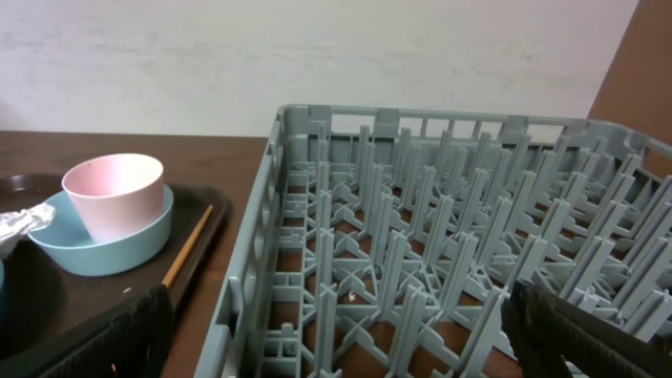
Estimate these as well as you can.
Looking at the gripper, you'd find the grey rack located at column 523, row 200 off to the right in this shot.
The horizontal direction the white tissue located at column 19, row 222 must move in the image to reach the grey rack located at column 523, row 200 is right.
